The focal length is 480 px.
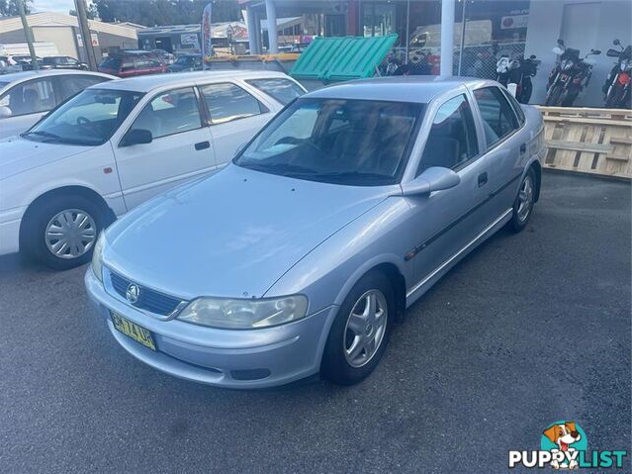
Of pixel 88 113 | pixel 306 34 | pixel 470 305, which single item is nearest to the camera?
pixel 470 305

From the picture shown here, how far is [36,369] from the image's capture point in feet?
9.94

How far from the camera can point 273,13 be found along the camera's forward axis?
13679mm

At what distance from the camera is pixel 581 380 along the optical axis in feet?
8.92

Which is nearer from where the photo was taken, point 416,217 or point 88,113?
point 416,217

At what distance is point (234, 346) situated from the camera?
7.14ft

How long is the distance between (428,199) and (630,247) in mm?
2570

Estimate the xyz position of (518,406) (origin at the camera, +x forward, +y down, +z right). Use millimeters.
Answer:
(2544, 898, 1076)

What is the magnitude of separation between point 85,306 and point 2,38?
5331 cm

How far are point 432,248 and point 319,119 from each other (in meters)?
1.28

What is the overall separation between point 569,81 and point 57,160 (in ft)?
31.4

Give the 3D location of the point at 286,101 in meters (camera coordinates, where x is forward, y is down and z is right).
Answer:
(5.85, -1.65, -0.36)

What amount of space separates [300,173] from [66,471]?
2.10 meters

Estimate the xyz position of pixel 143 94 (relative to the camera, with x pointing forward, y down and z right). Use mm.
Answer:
(4682, -1392, -1682)

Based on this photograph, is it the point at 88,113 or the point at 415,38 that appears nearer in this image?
the point at 88,113

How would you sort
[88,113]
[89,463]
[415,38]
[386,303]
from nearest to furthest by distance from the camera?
[89,463]
[386,303]
[88,113]
[415,38]

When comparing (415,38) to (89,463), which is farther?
(415,38)

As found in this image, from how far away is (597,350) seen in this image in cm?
297

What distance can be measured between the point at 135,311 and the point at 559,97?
1006 centimetres

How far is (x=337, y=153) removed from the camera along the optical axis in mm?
3252

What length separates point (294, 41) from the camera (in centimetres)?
3569

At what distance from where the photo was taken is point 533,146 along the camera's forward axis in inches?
182

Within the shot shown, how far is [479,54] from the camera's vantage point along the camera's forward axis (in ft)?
40.5
